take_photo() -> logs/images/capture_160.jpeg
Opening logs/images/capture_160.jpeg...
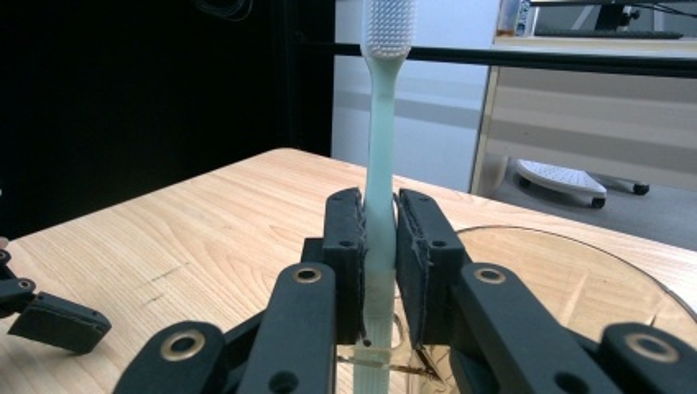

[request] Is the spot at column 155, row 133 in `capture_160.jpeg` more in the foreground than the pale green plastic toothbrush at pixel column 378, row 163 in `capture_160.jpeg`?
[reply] Nope.
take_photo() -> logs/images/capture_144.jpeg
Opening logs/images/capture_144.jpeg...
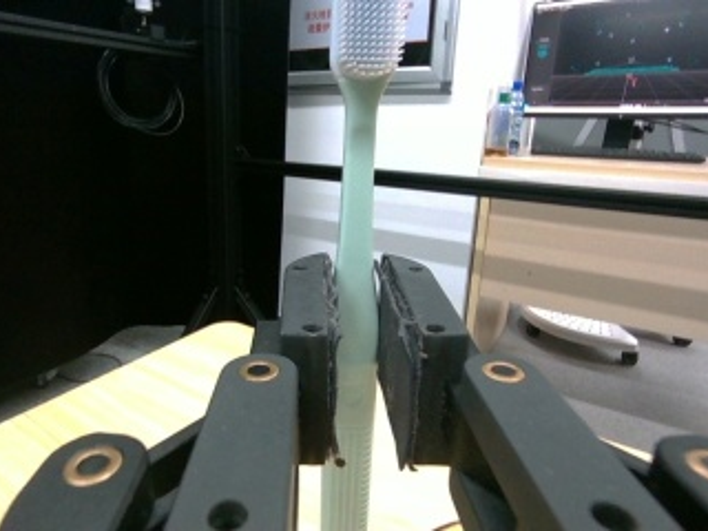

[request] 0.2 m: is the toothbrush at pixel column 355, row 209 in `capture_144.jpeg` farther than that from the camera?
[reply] Nope.
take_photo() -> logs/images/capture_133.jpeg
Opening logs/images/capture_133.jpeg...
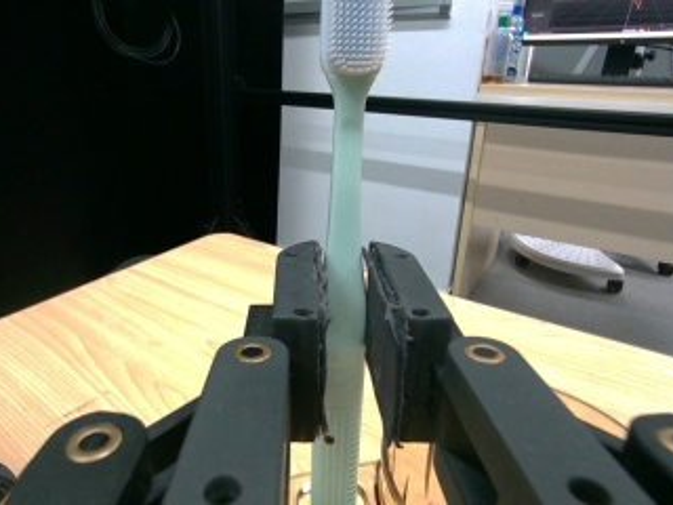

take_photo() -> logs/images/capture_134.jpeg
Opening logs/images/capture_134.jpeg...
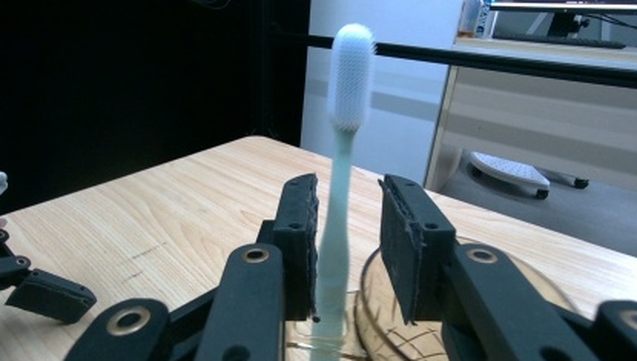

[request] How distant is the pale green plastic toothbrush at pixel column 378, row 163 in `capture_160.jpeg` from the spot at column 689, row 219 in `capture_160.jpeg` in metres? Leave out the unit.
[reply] 2.27
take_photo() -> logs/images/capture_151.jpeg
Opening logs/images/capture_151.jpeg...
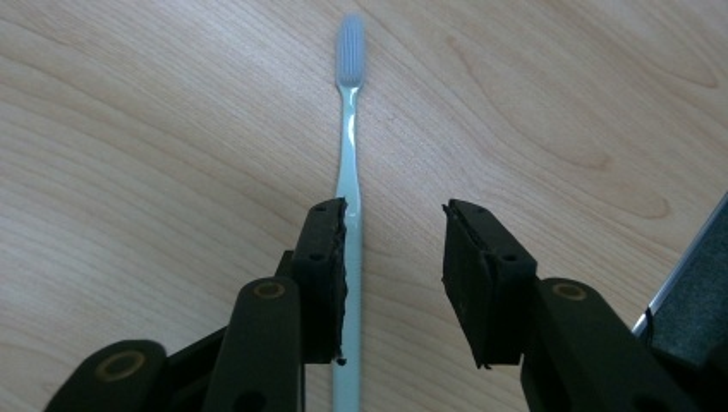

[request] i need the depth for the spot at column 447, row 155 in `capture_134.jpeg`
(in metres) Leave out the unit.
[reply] 1.69
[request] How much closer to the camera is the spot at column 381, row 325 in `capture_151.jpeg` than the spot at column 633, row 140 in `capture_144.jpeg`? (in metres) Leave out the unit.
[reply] 1.57
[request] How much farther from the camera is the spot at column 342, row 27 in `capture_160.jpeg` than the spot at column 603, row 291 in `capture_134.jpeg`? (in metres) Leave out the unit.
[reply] 1.27
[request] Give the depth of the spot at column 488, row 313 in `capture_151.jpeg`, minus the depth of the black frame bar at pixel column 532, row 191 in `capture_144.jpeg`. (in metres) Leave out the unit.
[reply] -1.02
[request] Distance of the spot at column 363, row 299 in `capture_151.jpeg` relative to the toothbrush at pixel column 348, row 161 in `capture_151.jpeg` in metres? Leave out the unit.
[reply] 0.06
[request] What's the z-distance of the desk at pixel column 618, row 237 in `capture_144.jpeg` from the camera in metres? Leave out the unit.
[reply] 1.35
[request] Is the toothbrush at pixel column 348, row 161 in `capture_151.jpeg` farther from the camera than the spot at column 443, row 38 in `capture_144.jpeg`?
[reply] Nope.
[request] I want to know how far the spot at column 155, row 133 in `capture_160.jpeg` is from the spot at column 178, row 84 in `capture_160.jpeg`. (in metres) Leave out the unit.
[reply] 0.20
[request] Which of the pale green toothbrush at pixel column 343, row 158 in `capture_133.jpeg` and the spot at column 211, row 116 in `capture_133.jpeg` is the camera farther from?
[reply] spot at column 211, row 116 in `capture_133.jpeg`
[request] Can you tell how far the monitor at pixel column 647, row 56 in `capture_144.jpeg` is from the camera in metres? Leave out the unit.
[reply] 1.58
